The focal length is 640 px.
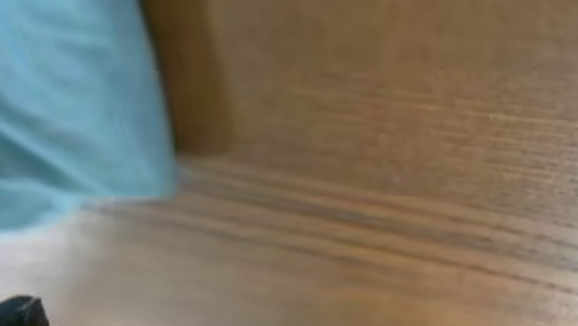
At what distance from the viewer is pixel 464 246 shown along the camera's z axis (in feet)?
0.794

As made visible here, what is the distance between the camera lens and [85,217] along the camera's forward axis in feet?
0.997

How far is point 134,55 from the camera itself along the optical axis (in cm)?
23.9

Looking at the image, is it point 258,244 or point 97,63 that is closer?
point 97,63

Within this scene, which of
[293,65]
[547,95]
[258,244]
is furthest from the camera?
[258,244]

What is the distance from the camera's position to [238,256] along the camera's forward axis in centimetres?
28.3

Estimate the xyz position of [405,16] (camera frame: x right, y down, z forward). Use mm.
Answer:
(40, -49, 212)

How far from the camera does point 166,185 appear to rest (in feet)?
0.878

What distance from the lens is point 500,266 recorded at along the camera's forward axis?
0.240m

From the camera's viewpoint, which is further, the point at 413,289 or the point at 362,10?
the point at 413,289

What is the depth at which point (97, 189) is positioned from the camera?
273mm

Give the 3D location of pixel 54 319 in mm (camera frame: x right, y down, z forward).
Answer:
(-121, 81, 344)

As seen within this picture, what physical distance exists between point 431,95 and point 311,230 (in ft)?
0.257

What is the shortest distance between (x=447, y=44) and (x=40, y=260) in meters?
0.227

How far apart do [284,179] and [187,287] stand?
0.266 ft

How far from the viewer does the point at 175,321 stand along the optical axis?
0.313 m

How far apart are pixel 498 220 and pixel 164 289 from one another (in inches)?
6.31

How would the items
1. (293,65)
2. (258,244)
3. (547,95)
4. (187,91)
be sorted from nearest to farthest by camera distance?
(547,95), (293,65), (187,91), (258,244)

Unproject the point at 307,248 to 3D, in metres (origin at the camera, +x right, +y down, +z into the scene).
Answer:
(0.008, 0.036, 0.268)

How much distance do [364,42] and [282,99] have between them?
0.040 m

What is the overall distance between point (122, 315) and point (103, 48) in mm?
146

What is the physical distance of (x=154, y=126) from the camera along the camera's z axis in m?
0.252
